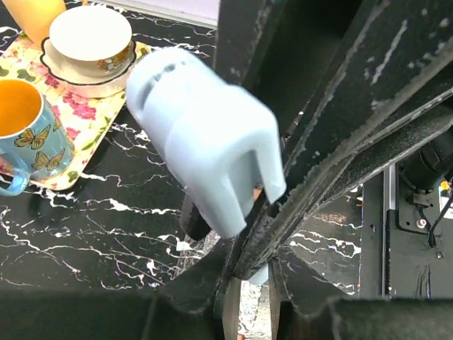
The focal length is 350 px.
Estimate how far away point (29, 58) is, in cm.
56.5
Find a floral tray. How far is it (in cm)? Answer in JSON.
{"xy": [87, 118], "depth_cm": 53.5}
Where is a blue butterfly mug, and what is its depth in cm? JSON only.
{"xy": [16, 135], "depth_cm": 38.6}
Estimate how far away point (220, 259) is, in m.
0.103
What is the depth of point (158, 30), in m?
0.636
